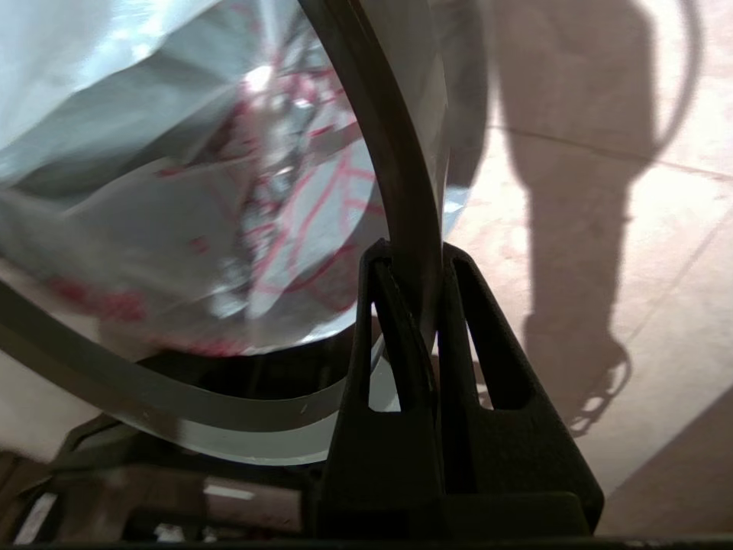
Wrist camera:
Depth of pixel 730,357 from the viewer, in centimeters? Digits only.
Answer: 61.3
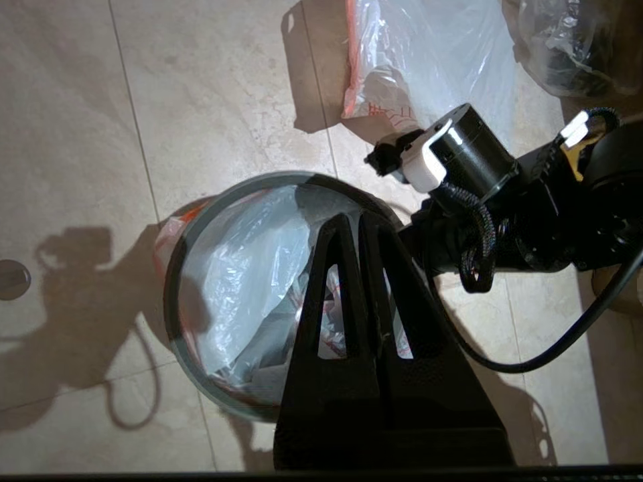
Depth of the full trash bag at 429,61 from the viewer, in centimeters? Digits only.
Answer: 54.5
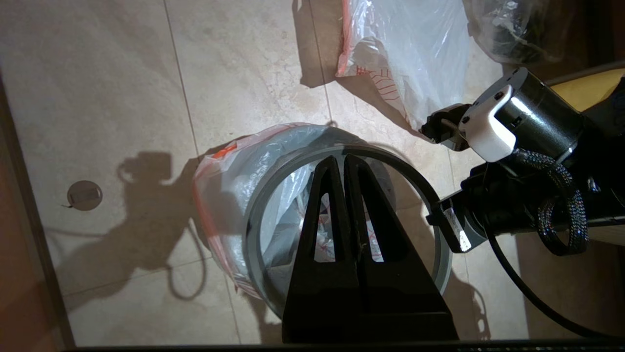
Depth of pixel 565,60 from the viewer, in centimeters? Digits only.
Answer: 84.6
